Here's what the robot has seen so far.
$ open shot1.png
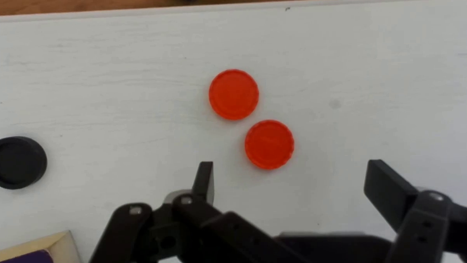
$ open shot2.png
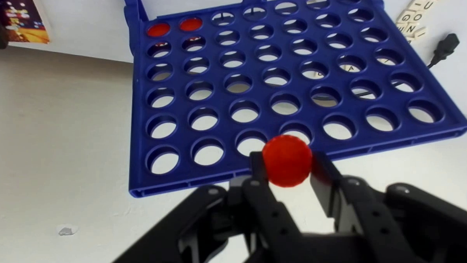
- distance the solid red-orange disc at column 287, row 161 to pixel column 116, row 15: 12in.
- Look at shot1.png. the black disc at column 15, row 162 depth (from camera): 7in.
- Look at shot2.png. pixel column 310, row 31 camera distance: 11in.
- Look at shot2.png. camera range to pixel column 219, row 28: 11in.
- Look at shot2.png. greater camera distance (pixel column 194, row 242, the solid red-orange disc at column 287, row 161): The solid red-orange disc at column 287, row 161.
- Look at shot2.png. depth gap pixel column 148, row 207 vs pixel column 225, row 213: 10in.
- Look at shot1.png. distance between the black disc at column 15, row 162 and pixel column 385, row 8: 10in.
